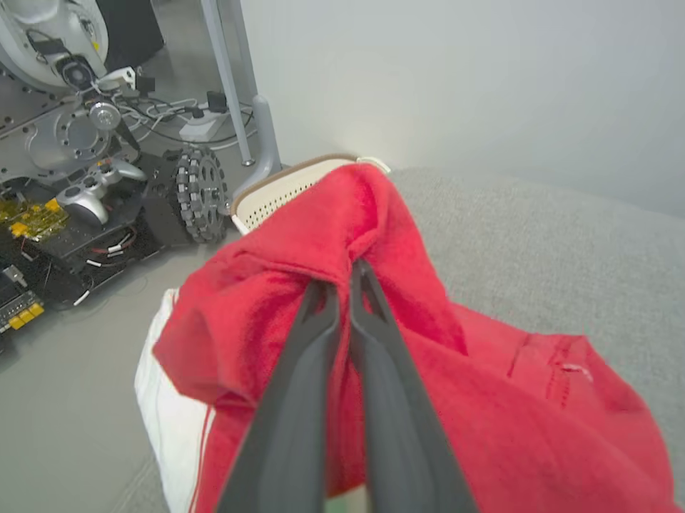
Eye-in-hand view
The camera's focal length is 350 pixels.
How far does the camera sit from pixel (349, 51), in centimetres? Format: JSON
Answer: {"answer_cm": 60.4}
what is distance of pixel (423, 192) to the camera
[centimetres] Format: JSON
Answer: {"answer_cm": 33.9}
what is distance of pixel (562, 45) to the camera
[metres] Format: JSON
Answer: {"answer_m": 0.452}
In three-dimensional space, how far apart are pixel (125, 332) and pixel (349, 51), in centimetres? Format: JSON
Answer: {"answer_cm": 65.8}
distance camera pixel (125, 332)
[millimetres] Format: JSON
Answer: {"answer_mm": 659}
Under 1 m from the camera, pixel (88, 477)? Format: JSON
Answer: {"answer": true}
